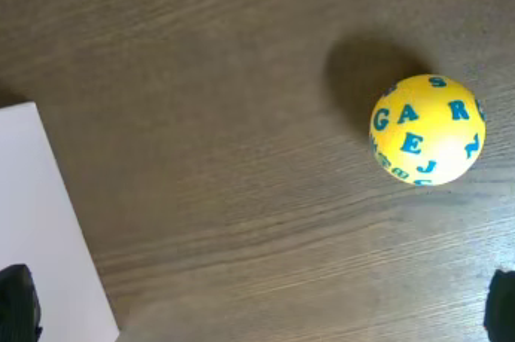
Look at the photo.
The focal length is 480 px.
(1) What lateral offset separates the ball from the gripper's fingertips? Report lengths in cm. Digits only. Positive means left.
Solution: -8.5
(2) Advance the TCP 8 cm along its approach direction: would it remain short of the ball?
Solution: Yes
